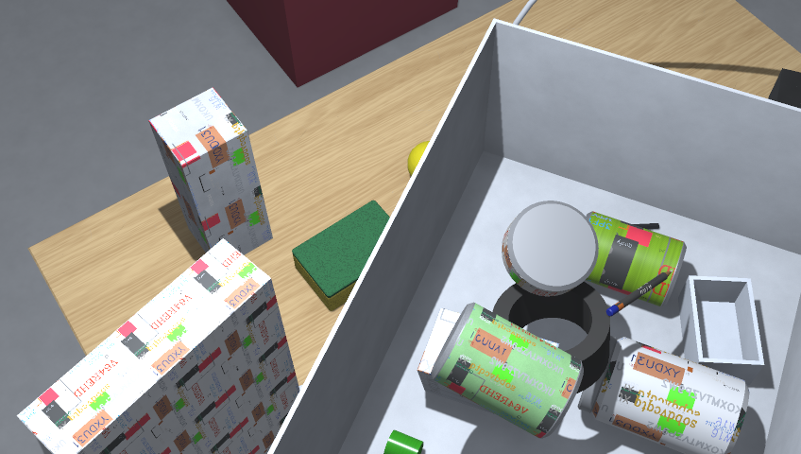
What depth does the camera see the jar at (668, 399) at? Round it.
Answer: about 89 cm
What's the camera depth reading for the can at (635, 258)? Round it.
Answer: about 99 cm
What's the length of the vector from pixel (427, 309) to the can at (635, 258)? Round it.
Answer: about 23 cm
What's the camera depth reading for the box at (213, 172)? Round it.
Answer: about 94 cm
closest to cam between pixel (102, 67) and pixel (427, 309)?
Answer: pixel (427, 309)
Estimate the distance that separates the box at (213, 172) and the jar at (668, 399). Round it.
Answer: about 49 cm
